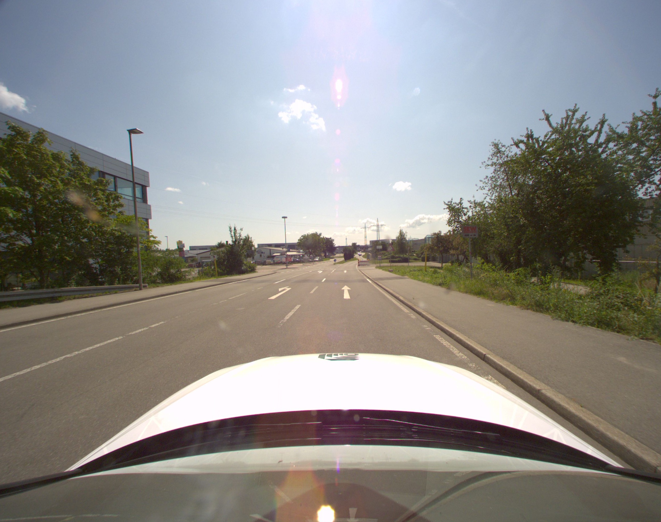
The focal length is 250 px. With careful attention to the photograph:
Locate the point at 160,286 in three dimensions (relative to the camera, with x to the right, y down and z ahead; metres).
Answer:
(-10.41, 1.59, 14.74)

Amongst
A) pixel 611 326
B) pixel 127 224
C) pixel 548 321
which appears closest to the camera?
pixel 611 326

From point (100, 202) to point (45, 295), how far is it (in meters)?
6.07

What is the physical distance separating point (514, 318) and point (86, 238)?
1784 centimetres

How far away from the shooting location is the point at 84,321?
22.0 ft

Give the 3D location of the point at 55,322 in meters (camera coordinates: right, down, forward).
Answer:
(-7.56, 1.67, 6.68)

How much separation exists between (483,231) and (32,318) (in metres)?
18.4

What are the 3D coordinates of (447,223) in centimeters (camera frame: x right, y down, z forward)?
(689, -221, 1520)

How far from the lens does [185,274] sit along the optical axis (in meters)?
18.0

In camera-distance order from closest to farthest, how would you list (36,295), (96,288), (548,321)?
(548,321) < (36,295) < (96,288)

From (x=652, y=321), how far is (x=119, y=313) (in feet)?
41.3

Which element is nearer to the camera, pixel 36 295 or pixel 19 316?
pixel 19 316

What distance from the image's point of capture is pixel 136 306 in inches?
353

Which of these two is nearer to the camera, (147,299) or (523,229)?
(523,229)

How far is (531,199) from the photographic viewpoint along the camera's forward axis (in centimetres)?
932

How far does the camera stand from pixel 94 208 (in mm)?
12190

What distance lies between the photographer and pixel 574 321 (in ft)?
16.3

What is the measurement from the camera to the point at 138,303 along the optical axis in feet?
31.1

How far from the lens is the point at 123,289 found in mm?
12415

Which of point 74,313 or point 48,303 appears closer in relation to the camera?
point 74,313

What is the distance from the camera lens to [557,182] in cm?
898

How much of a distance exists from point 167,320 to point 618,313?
991cm

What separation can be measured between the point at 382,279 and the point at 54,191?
17227 millimetres
